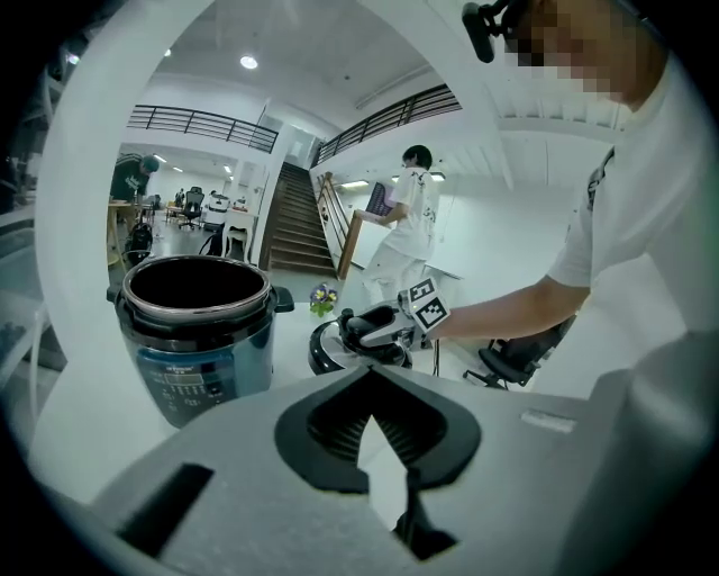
What's the z-distance of the surface at (458, 250) from the camera? (Unit: m) -> 2.72 metres.
Going by depth from the camera, is the surface at (353, 152) the nearer one relative to the surface at (321, 196)? Yes or no? -> Yes.
How far away from the viewer does the surface at (457, 174) sit? (Unit: m) -> 2.70 metres.
What's the as-the-crow-flies distance from the surface at (457, 174) to the surface at (455, 140)? (Unit: m) -> 1.16 metres.
What distance separates the surface at (214, 216) from the camera? (Unit: m) -> 3.71 metres.
